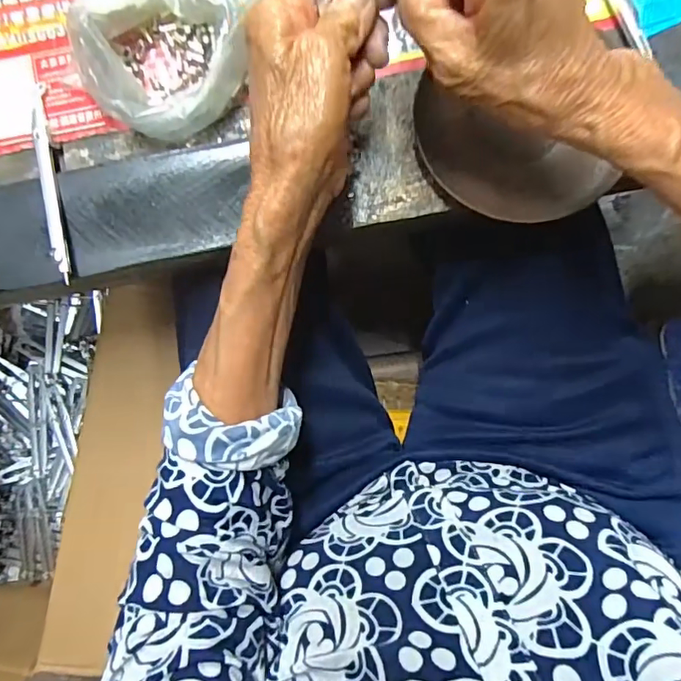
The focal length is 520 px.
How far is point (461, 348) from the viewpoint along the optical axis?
15.64 inches

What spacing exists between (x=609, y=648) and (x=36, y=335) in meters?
0.607

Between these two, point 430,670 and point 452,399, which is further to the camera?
point 452,399

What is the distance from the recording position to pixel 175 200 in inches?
11.04

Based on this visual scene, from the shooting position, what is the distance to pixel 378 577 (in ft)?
0.910

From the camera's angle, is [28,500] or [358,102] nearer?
[358,102]

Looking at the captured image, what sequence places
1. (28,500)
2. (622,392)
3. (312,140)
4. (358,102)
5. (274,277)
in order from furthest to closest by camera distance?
(28,500) → (622,392) → (358,102) → (274,277) → (312,140)

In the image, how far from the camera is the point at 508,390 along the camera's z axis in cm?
38.4

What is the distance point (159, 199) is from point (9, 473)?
1.543 feet

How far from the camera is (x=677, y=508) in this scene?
15.05 inches

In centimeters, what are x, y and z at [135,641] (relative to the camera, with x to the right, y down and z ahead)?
(-8.9, 13.0, 22.4)

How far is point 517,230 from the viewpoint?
14.38 inches

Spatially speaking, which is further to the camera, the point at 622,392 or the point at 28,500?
the point at 28,500

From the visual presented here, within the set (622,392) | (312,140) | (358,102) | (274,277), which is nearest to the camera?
(312,140)

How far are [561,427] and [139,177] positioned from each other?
315 mm

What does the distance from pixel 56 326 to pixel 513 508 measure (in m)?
0.492

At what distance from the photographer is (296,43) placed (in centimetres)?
20.1

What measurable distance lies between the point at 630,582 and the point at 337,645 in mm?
131

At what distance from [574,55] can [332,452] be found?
0.281 metres

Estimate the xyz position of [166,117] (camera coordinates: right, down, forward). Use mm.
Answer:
(-94, -120, 270)

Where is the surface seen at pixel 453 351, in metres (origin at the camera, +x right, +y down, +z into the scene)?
(0.083, 0.007, 0.400)

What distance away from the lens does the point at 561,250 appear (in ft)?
1.181

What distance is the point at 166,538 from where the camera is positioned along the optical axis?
0.765 feet
